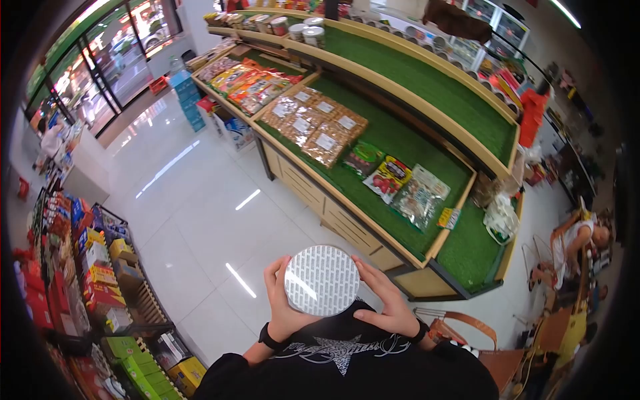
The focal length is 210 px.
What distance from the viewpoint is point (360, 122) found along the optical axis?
1.021 meters

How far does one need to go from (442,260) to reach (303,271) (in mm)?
900

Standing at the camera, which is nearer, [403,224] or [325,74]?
[403,224]

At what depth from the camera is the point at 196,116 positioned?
1.793 metres

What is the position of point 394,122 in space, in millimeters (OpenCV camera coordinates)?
(419, -401, 1023)

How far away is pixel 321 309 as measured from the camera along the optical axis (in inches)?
9.25

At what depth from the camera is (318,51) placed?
2.523 feet

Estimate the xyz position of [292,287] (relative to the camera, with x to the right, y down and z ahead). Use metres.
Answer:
(-0.033, 0.119, 0.245)

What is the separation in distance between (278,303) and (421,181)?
898 mm

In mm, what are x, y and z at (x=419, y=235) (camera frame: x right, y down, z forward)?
(470, 185, 848)

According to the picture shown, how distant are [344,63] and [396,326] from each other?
2.937 feet

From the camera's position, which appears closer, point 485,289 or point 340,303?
point 340,303

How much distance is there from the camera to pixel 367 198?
3.067 ft

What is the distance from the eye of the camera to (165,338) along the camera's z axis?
82.7cm

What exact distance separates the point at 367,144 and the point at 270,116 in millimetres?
555

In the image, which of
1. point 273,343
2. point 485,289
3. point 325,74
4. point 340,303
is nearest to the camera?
point 340,303

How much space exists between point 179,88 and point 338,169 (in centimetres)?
183.8

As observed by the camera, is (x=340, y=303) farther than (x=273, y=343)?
No

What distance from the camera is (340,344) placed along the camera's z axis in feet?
0.883

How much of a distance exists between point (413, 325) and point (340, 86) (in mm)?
1268

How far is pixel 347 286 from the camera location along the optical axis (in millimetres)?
240

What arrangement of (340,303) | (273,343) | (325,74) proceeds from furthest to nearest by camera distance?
(325,74) > (273,343) > (340,303)

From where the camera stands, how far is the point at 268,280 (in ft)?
0.956
